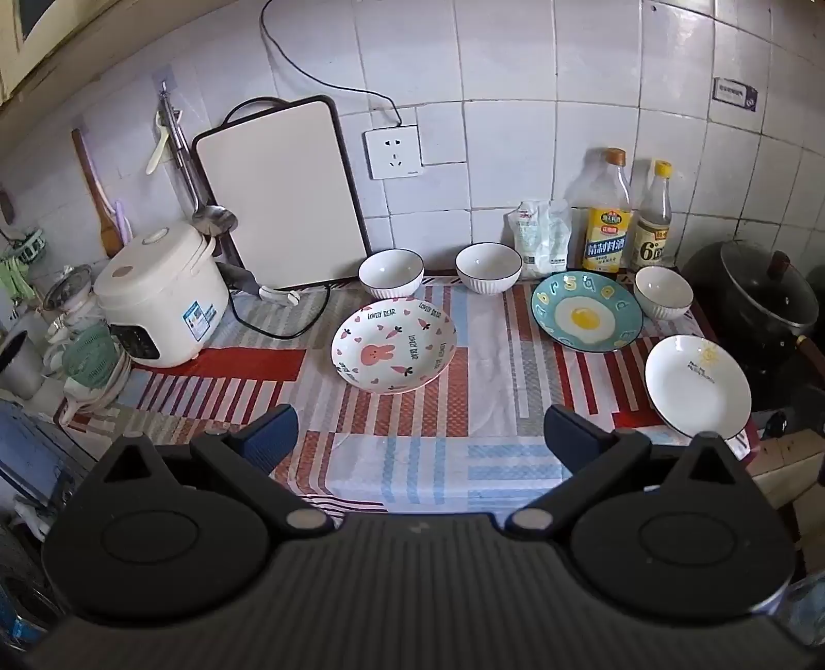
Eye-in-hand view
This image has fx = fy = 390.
Of the shallow white ceramic bowl @ (488, 268) and the white cutting board @ (273, 168), the smaller one in real life is the shallow white ceramic bowl.
To be in the horizontal centre of the wrist-camera image, the white cutting board @ (273, 168) would need to be nudged to the right.
With the round teal plate @ (582, 310) as the reference, the smaller bowl @ (393, 273) lies to the left in the picture.
In this photo, the way the white cutting board @ (273, 168) must go, left or right, to reach the shallow white ceramic bowl @ (488, 268) is right.
The vertical direction in the picture that takes the white cutting board @ (273, 168) to the smaller bowl @ (393, 273) is down.
For the white cutting board @ (273, 168) versus the round teal plate @ (582, 310) in the camera frame, the vertical direction is up.
